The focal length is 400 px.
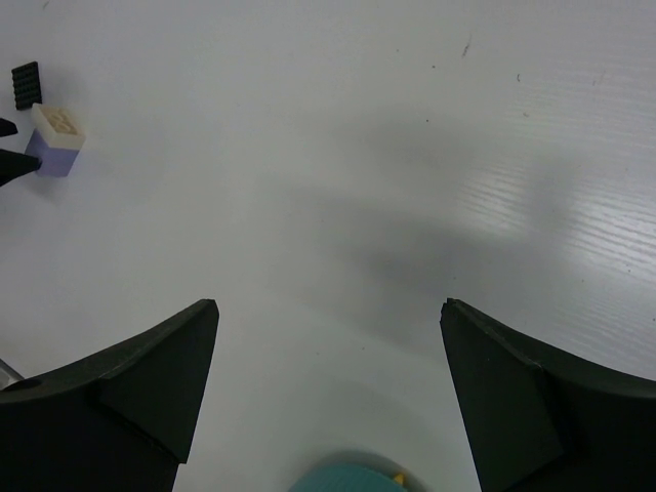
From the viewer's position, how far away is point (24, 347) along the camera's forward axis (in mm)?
531

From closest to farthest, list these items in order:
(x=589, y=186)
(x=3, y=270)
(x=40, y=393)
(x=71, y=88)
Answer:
(x=40, y=393) → (x=589, y=186) → (x=71, y=88) → (x=3, y=270)

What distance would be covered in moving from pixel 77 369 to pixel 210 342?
0.193 feet

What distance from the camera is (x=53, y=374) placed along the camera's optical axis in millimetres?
82

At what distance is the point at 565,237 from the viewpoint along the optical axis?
0.803ft

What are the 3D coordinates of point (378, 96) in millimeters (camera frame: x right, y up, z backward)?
(31, 111, -288)

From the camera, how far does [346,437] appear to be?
326 millimetres

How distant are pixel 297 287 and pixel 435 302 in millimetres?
113

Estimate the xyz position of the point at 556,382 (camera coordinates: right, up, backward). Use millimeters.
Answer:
(41, -25, -75)

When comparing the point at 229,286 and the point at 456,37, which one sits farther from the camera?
the point at 229,286

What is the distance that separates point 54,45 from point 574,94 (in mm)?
517

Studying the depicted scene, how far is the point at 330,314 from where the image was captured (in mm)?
322

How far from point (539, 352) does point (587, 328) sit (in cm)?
18.6

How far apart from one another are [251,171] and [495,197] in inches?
7.72

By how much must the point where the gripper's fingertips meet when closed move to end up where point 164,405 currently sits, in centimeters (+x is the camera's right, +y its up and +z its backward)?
(-4.1, -1.8, 4.7)

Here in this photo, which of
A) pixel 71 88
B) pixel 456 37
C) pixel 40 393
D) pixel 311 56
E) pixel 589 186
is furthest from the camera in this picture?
pixel 71 88

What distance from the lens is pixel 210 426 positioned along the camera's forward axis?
0.393 metres

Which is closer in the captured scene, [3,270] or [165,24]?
[165,24]

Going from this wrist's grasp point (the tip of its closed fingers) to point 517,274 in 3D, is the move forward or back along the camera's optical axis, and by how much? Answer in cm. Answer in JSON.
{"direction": "forward", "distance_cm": 11.0}

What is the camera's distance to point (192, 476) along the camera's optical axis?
0.411 metres

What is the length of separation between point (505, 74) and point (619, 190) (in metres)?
0.097

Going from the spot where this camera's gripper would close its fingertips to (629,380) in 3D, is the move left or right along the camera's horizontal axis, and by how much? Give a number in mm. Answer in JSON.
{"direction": "right", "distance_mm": 58}

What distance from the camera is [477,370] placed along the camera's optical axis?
11.3cm

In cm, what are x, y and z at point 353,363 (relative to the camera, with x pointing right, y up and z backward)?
(1.4, -8.8, -31.7)

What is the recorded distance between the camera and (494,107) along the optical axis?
0.838ft

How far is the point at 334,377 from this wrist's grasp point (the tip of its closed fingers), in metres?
0.194

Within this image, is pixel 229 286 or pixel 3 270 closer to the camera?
pixel 229 286
